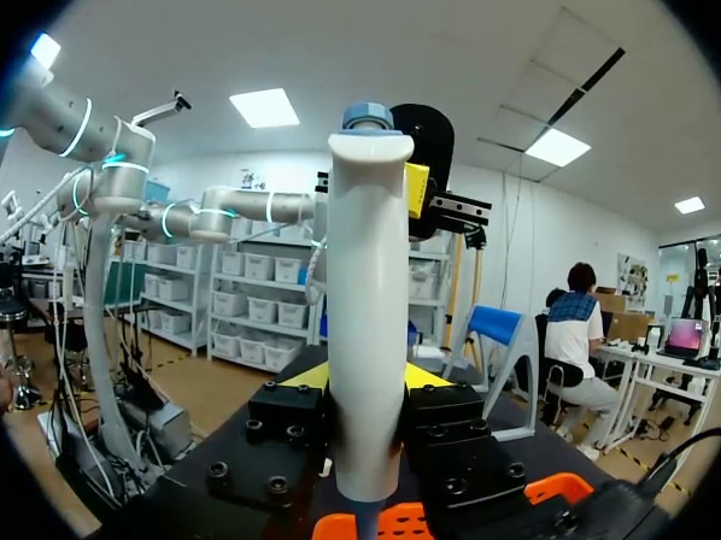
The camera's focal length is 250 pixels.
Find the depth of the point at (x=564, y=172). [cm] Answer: 225.3 centimeters
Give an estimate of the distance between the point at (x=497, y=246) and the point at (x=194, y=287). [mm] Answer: 3457 millimeters
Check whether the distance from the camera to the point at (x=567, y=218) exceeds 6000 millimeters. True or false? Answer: false
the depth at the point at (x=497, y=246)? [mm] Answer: 2688 millimeters
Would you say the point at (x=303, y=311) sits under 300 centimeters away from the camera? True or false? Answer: true
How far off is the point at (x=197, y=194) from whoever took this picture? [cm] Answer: 300.5 centimeters
